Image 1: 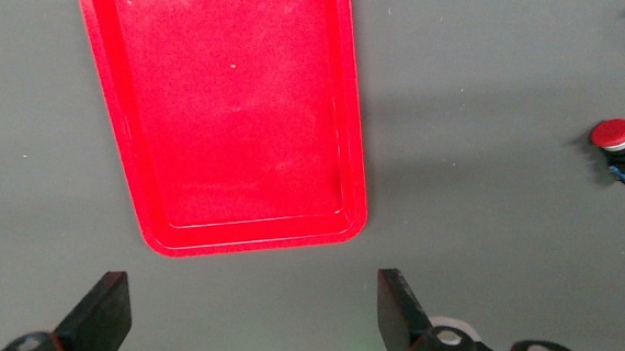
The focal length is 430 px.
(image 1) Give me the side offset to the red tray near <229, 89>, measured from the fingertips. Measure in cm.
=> Probably 4.7 cm to the left.
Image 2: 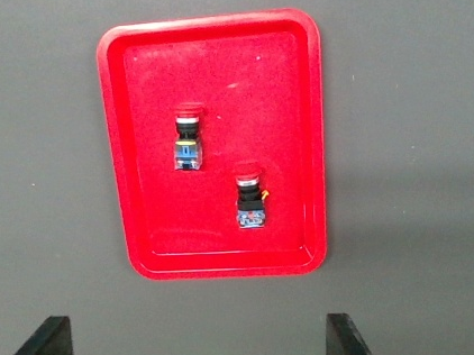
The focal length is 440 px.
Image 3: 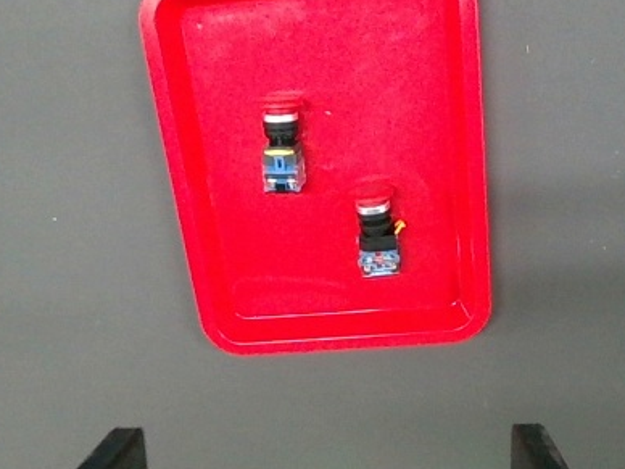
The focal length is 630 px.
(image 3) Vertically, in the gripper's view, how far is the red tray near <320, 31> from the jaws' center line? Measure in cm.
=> Roughly 19.4 cm up.
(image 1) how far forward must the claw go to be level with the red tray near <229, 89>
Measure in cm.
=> Roughly 31.1 cm.
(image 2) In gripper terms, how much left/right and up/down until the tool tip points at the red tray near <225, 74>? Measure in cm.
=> Just 0.6 cm to the right and 15.8 cm up.
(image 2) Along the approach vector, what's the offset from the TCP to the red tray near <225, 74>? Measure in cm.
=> Roughly 39.1 cm ahead of the tips.
